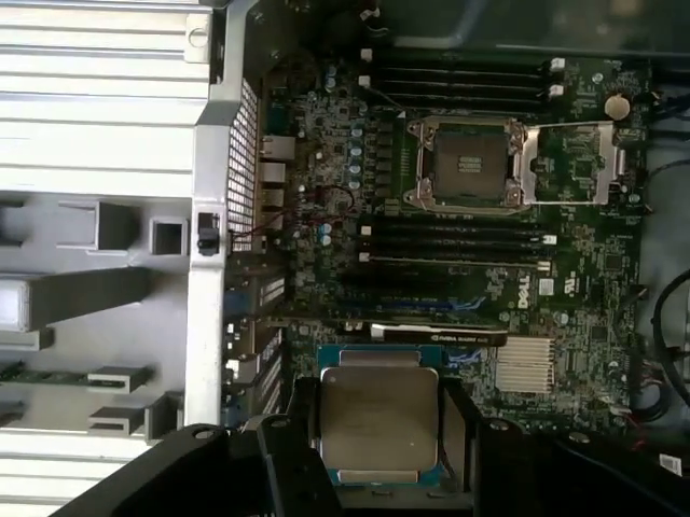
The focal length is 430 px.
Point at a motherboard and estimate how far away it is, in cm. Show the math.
Position in the image: (464, 212)
Endpoints: (275, 228), (638, 247)
Size in the image = √((638 − 275)² + (247 − 228)²) = 363 px
True size ≈ 29.5 cm
Distance = focal length × true size / size in the image = 430 × 29.5 / 363 = 34.9 cm
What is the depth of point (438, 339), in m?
0.277
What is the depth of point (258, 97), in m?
0.307
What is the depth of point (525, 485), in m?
0.084
